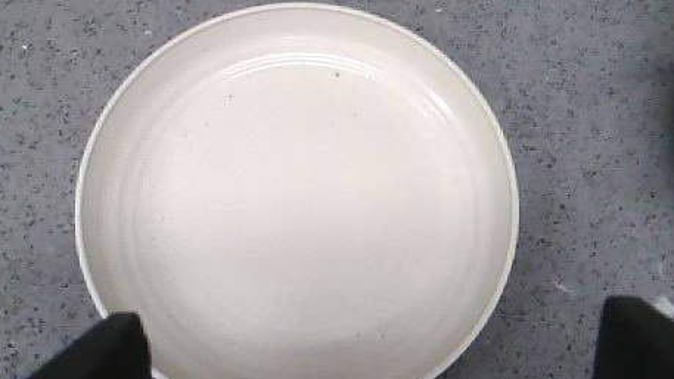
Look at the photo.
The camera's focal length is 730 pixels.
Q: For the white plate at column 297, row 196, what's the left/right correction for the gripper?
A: 3.3cm to the left.
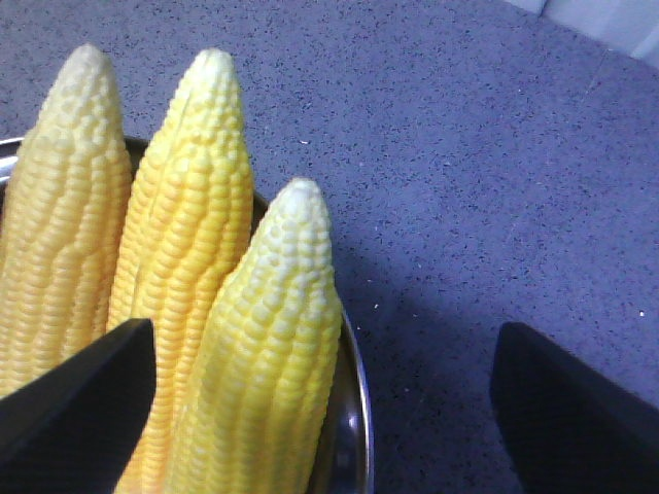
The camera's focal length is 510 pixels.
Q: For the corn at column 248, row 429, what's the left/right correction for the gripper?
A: 2.5cm to the left.
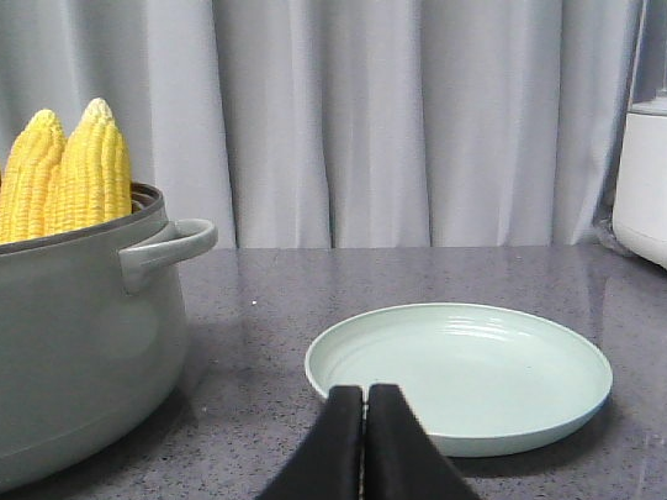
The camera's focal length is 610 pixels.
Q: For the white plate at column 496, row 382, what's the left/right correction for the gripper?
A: 9.1cm to the right.
